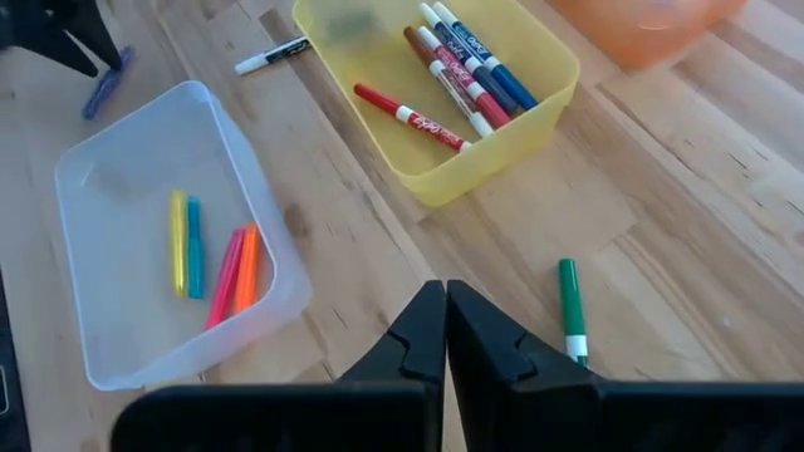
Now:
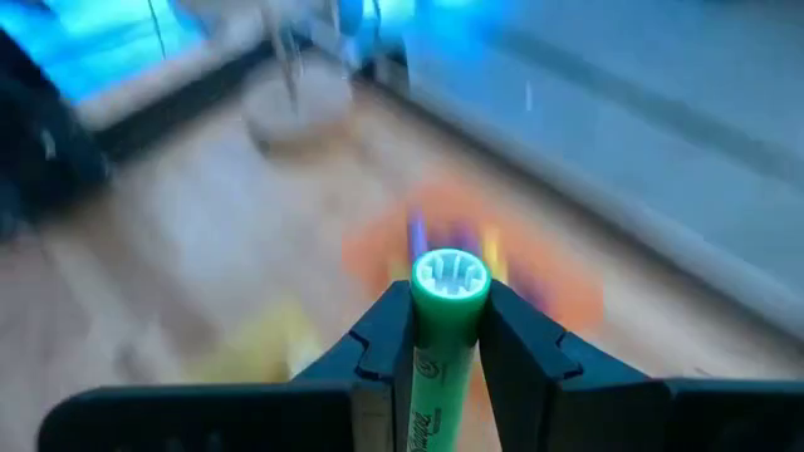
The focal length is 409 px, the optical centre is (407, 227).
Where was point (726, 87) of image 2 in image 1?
out of view
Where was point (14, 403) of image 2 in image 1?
[197, 66]
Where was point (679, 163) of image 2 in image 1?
out of view
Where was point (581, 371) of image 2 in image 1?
on the gripper
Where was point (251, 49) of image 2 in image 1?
out of view
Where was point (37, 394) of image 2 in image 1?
[213, 61]
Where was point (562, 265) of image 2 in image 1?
out of view
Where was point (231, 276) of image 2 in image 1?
out of view
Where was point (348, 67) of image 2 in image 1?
out of view
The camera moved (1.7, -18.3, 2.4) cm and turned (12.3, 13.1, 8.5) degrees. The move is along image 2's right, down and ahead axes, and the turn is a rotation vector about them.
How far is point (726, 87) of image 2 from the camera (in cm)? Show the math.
In image 1: out of view, so can't triangulate
Depth ≈ 43.8 cm
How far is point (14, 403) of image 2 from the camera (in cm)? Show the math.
In image 1: (197, 66)
Lens distortion: small
With the camera's turn undone = (197, 66) rotated by (-12.3, -13.1, -8.5) degrees = (59, 186)
Disparity in y = 186 − 403 = -217 px
Pixels from centre = 186 − 227 = -41 px
Depth = (focal length × move down − pixels from centre × move ahead) / disparity = (409 × (-18.3) − (-41) × 2.4) / (-217) = (-7484.7 − (-98.4)) / (-217) = -7386.3 / (-217) = 34.0 cm
